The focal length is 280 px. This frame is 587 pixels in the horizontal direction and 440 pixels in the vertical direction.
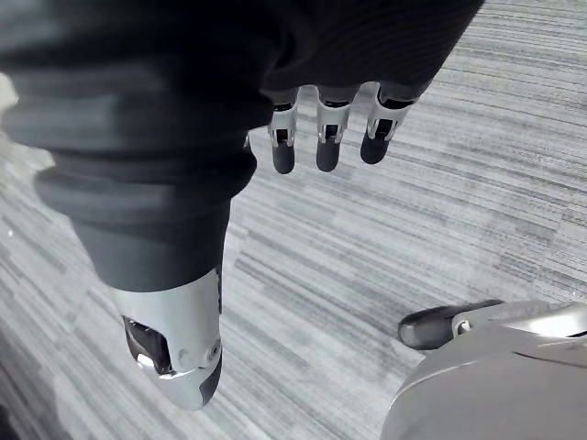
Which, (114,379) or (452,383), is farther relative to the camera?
(114,379)

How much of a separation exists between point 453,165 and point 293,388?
0.566 metres

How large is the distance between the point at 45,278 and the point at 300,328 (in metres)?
0.970

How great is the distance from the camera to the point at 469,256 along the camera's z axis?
1.700 feet

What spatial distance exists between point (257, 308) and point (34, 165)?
1189 mm

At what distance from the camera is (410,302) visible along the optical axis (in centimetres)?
54.1

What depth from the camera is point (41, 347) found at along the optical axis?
0.929 metres

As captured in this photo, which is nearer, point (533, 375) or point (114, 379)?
point (533, 375)

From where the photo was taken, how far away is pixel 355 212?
2.021 ft

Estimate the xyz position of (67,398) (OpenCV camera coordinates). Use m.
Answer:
(-0.670, 0.517, 0.843)

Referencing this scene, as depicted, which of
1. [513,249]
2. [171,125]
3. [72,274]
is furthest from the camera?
[72,274]

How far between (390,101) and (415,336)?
1.623 ft

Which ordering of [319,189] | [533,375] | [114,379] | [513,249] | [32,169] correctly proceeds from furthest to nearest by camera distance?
1. [32,169]
2. [114,379]
3. [319,189]
4. [513,249]
5. [533,375]

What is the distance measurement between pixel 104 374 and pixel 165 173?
1007mm

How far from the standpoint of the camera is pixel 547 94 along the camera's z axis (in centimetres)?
51.5

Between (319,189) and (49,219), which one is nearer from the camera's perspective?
(319,189)

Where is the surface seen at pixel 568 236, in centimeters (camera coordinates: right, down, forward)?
(48.4, 1.2, 47.0)

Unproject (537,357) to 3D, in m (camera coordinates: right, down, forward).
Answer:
(0.145, 0.073, 0.158)

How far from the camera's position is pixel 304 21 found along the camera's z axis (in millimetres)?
50

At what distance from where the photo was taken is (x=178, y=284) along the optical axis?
0.066 meters

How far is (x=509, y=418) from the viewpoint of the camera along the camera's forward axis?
12.2 cm

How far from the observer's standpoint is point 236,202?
2.446 ft

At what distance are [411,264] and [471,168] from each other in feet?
0.726
